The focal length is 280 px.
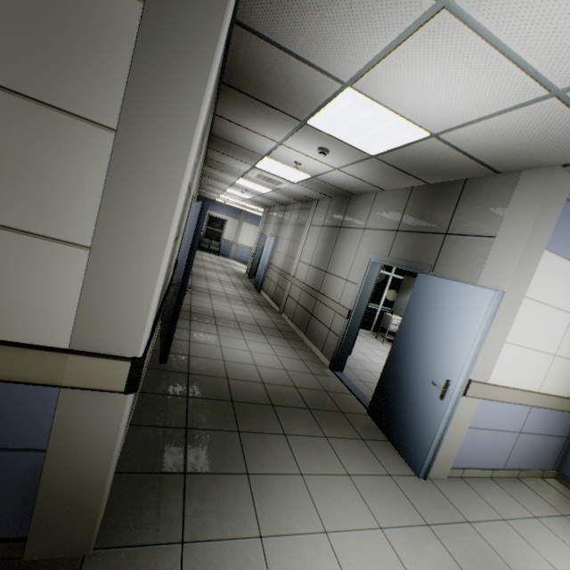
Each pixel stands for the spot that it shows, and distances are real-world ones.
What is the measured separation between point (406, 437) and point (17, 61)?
4.04 m

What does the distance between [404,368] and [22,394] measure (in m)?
3.47

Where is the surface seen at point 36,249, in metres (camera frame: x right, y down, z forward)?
(-1.03, -0.15, 1.18)

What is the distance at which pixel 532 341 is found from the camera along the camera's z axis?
3074 millimetres

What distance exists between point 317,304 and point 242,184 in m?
4.87

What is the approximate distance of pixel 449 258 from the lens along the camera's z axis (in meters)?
3.43

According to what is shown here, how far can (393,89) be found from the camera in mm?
2256

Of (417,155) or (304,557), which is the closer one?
(304,557)

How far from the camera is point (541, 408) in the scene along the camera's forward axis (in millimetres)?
3406

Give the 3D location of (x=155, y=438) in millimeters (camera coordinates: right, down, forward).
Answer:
(-1095, 1298, 2408)

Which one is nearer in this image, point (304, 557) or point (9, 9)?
point (9, 9)

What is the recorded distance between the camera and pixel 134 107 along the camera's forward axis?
1.15 meters

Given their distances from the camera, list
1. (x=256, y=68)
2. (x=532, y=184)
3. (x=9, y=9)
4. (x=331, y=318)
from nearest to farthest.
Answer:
(x=9, y=9), (x=256, y=68), (x=532, y=184), (x=331, y=318)

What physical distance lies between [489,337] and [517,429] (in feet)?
4.83

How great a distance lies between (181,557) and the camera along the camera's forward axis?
5.34 feet

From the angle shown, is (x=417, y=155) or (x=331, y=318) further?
(x=331, y=318)

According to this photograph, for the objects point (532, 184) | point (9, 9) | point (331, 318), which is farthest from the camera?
point (331, 318)

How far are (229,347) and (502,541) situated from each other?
3.79 meters

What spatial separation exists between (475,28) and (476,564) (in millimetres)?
3614

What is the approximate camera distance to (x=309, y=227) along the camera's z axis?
25.2 ft

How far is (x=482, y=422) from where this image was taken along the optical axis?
3.12 meters

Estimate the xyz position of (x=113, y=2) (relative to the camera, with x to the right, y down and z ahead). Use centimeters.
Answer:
(-65, -107, 108)

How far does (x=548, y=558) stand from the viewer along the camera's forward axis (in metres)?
2.44
